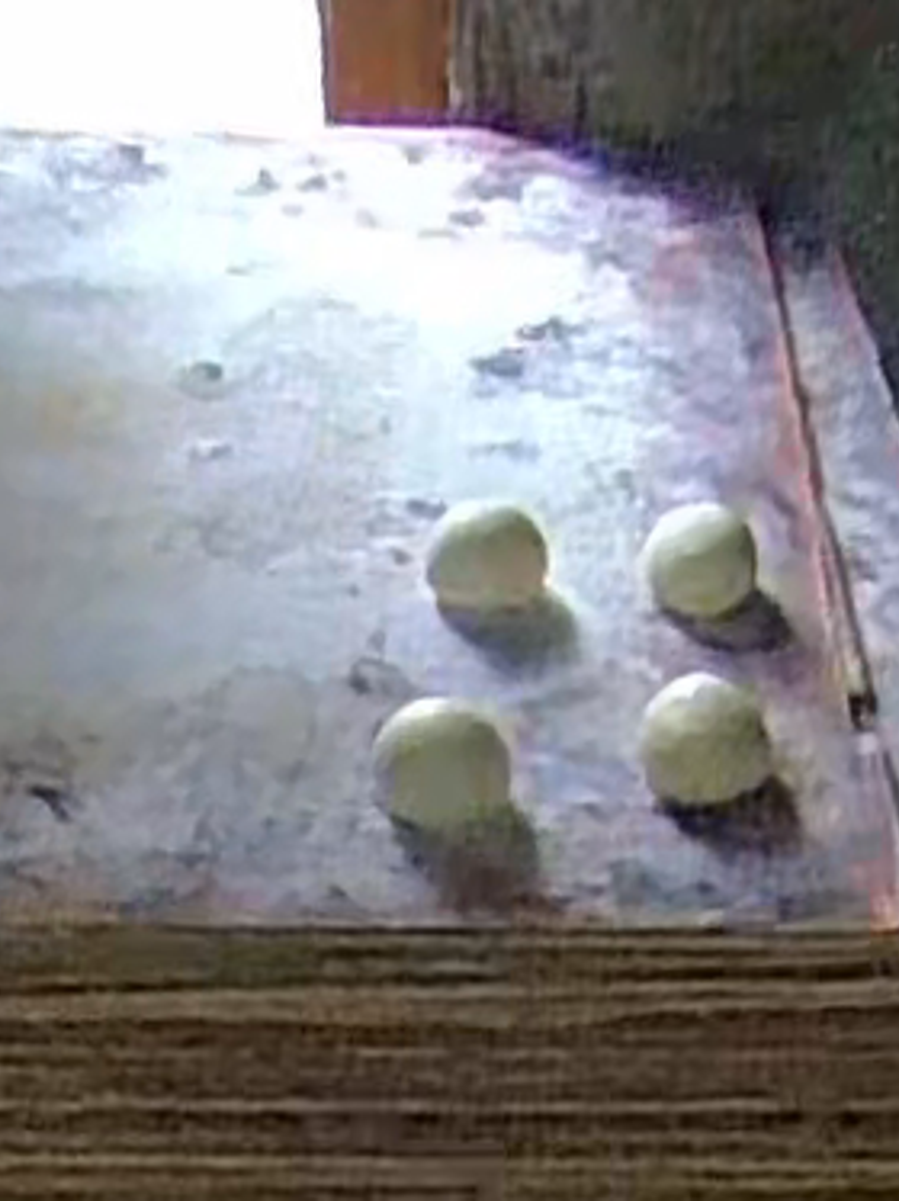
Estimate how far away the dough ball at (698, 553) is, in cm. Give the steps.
Endpoints: (699, 501), (699, 620)
True span ≈ 3.3 cm
Span in pixels = 620 − 501 = 119 px
Focal length ≈ 2070 px
Distance from the camera = focal length × true span / span in pixels = 2070 × 3.3 / 119 = 57.4 cm
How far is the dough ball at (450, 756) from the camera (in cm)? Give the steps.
Endpoints: (371, 758), (512, 758)
True span ≈ 3.4 cm
Span in pixels = 512 − 371 = 141 px
Distance from the camera = focal length × true span / span in pixels = 2070 × 3.4 / 141 = 49.9 cm
